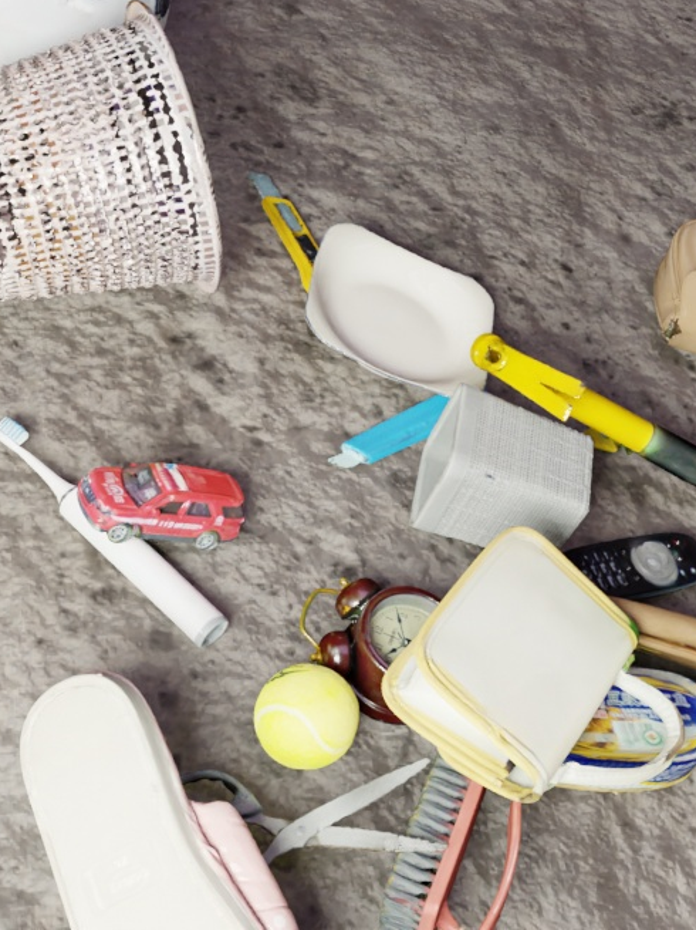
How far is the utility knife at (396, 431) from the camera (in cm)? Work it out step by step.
Edges: (328, 461), (449, 400)
Actual span across the view ≈ 10.8 cm
Span in the image = √((449 - 328)² + (461 - 400)²) = 136 px
Focal length ≈ 1300 px
Distance = focal length · actual span / span in the image = 1300 · 10.8 / 136 = 103.2 cm
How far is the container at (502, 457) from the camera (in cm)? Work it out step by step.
Edges: (418, 469), (593, 468)
Actual span across the view ≈ 13.2 cm
Span in the image = √((593 - 418)² + (469 - 468)²) = 175 px
Distance = focal length · actual span / span in the image = 1300 · 13.2 / 175 = 98.1 cm
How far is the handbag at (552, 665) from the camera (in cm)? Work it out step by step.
Edges: (445, 594), (651, 787)
Actual span across the view ≈ 18.0 cm
Span in the image = √((651 - 445)² + (787 - 594)²) = 282 px
Distance = focal length · actual span / span in the image = 1300 · 18.0 / 282 = 83.0 cm
